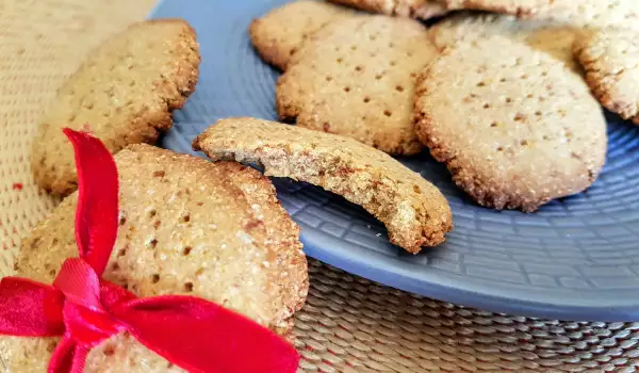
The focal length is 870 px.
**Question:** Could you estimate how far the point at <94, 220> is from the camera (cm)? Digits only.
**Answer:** 19.7

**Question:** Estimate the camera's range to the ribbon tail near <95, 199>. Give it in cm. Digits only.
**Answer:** 19.8

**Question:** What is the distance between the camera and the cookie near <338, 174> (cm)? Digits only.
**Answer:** 21.2

